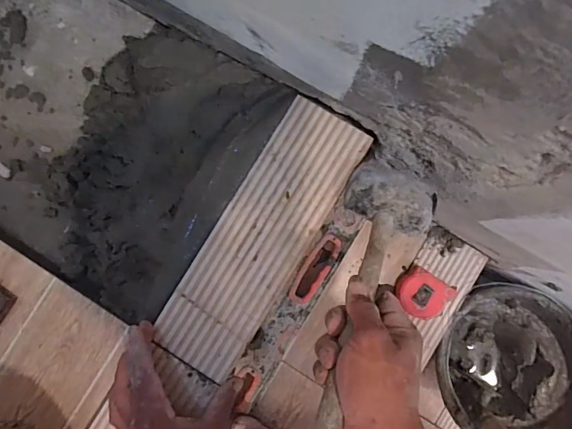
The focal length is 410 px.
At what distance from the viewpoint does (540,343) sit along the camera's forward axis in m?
0.747

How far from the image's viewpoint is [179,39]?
0.487m

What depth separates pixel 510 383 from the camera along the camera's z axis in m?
0.782

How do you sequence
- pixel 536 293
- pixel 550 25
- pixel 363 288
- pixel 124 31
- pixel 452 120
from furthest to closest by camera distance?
1. pixel 536 293
2. pixel 124 31
3. pixel 363 288
4. pixel 452 120
5. pixel 550 25

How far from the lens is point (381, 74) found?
0.304m

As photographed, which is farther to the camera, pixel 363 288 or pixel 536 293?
pixel 536 293

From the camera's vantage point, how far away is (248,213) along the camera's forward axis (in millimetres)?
463

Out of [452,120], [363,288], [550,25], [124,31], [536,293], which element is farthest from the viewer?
[536,293]

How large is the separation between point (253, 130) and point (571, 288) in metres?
0.477

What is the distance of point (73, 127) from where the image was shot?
0.512 meters

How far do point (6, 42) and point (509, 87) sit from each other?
23.39 inches

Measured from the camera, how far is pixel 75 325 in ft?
1.521

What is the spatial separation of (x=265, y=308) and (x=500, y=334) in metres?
0.565

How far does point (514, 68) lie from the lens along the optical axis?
215mm

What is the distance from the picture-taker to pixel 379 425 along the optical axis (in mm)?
277

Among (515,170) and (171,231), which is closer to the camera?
(515,170)

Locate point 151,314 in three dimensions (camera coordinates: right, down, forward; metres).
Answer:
(-0.151, 0.112, 0.465)

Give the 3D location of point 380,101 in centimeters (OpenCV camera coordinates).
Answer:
(7.9, -9.4, 34.6)

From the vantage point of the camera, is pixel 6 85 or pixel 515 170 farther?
pixel 6 85

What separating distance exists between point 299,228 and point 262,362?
0.301 m

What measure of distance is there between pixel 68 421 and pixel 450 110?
49.7 cm

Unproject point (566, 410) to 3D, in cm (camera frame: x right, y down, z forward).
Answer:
(48.7, 34.1, 71.6)

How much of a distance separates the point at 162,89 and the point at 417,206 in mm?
320
